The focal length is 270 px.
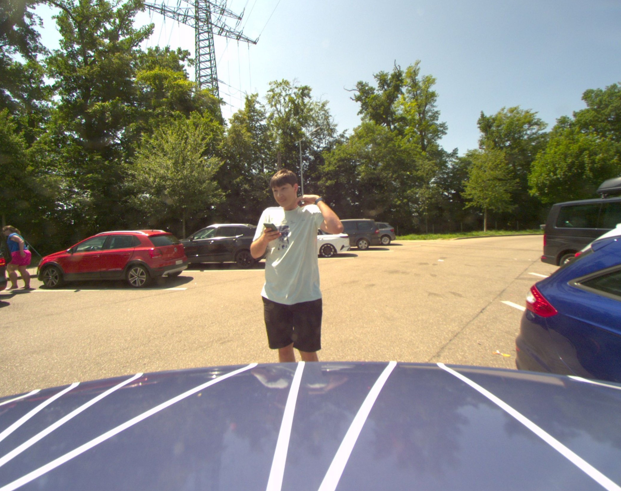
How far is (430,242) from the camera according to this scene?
19998 millimetres

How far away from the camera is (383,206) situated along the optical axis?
104 feet

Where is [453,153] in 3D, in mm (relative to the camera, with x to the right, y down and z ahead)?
(20564, -13325, 38773)

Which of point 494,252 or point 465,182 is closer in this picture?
point 494,252

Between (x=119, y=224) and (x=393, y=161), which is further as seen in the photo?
(x=393, y=161)

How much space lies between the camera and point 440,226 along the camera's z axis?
3447 cm

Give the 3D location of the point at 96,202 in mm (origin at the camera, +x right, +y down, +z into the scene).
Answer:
(-15824, -3177, 19311)

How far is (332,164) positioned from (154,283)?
2276 cm

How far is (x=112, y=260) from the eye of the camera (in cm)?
676

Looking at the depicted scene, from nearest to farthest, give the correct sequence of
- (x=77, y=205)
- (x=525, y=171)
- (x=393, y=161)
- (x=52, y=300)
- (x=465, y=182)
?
(x=52, y=300) < (x=77, y=205) < (x=393, y=161) < (x=465, y=182) < (x=525, y=171)

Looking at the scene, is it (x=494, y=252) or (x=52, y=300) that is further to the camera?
(x=494, y=252)

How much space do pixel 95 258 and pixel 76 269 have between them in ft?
1.75

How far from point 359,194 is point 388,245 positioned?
509 inches

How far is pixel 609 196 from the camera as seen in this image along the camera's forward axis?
20.5ft

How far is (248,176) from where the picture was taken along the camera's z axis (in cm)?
2418

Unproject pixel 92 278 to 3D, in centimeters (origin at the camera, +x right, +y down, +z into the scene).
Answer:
(-555, 83, 681)

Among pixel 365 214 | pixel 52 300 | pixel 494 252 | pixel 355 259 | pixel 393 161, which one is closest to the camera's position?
pixel 52 300

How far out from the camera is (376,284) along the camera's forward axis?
732cm

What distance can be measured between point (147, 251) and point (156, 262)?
0.35 meters

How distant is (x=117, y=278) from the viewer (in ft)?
22.2

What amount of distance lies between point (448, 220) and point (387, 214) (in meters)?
10.1

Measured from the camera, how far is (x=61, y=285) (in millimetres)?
6960

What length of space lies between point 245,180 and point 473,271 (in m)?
20.8
